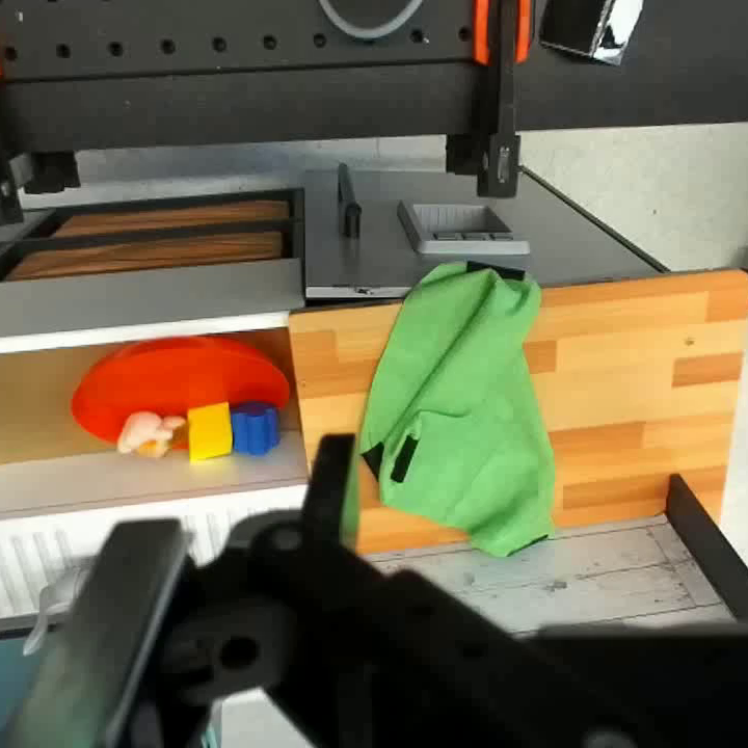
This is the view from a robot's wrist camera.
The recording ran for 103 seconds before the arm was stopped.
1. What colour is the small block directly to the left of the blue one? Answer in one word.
Yellow
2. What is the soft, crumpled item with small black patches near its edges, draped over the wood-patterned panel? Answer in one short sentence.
It is a piece of cloth.
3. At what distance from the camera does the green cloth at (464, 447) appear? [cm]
about 65.4 centimeters
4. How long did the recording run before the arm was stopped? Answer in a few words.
103 seconds
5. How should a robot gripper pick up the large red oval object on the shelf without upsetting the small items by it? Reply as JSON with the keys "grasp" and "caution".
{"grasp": "pinch it by the rim on a side clear of the small items", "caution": "move the small items in front of it away first, then lift slowly"}
